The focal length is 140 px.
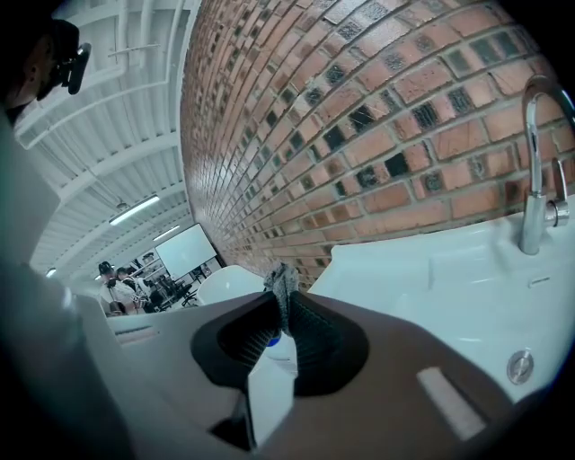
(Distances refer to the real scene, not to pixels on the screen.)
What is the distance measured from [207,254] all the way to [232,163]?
2.540 metres

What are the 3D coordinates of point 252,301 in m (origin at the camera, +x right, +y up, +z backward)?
(-0.023, -0.051, -0.084)

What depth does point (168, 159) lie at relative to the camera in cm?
176.5

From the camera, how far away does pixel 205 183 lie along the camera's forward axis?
3.792 feet

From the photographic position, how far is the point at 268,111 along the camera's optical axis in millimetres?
349

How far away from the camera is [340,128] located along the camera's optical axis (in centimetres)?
25.4

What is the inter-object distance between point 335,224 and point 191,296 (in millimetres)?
3890

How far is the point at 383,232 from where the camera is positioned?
0.302 metres

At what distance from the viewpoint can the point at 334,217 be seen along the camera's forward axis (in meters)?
0.391

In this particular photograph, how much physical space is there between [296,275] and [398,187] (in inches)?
11.36

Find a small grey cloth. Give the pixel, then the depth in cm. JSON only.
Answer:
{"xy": [280, 279], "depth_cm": 10.4}

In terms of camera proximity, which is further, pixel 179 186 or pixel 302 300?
pixel 179 186

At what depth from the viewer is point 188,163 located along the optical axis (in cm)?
136.5

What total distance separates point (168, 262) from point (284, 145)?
322.0cm

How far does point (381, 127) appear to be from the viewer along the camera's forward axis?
198mm

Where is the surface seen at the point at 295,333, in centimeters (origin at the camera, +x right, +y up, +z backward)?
(0.7, -8.5, -9.2)

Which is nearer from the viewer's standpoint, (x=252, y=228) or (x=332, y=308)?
(x=332, y=308)

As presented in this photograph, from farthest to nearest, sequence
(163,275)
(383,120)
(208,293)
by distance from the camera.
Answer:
(163,275) → (208,293) → (383,120)
